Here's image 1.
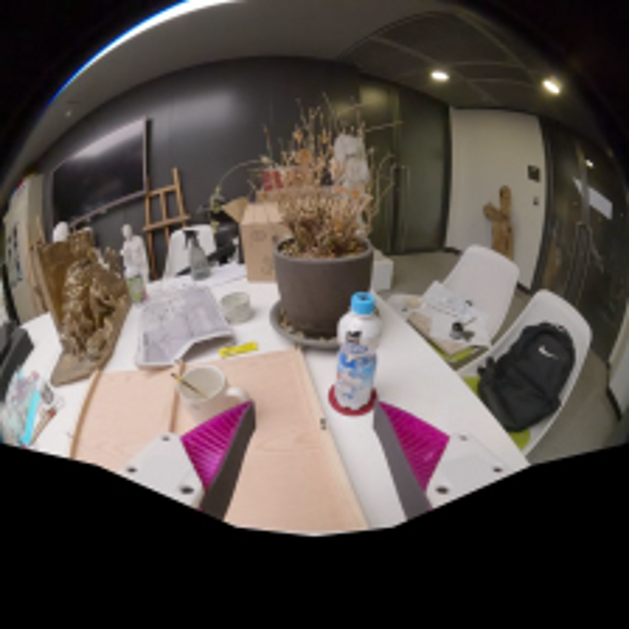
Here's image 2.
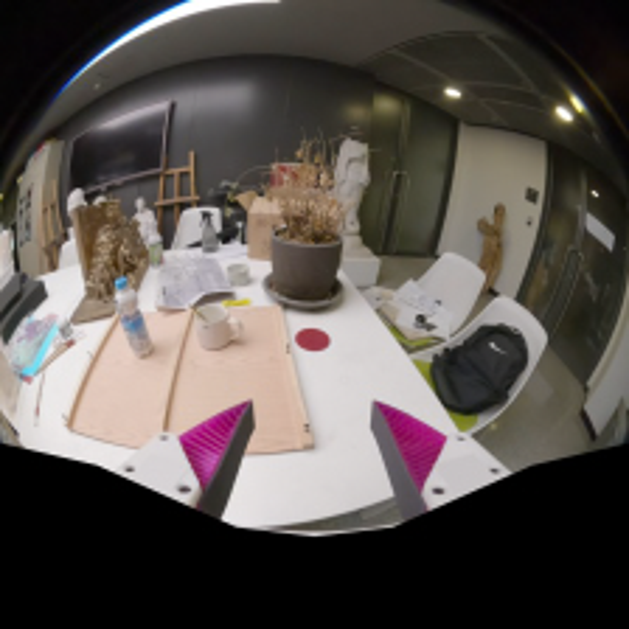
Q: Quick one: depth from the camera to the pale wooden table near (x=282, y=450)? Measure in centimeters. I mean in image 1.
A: Roughly 33.3 cm
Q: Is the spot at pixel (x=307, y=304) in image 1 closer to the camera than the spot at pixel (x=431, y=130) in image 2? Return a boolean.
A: True
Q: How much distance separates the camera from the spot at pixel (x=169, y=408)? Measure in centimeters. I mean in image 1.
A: Roughly 37.0 cm
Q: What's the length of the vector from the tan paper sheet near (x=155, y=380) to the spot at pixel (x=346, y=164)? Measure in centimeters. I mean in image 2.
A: Roughly 235.3 cm
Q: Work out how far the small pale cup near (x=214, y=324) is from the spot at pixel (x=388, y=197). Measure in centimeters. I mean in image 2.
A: Roughly 331.7 cm
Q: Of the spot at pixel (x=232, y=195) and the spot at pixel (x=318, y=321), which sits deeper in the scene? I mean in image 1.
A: The spot at pixel (x=232, y=195)
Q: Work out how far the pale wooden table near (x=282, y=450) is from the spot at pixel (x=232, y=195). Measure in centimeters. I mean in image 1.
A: Roughly 240.7 cm
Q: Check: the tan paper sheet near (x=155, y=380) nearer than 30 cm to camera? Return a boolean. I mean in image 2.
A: False
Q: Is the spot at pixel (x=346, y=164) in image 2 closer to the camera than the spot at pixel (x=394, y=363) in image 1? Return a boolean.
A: False
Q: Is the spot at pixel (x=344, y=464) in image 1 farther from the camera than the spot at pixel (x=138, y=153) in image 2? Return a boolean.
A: False
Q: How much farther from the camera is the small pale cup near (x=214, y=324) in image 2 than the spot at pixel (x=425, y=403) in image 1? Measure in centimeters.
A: 12.5 cm
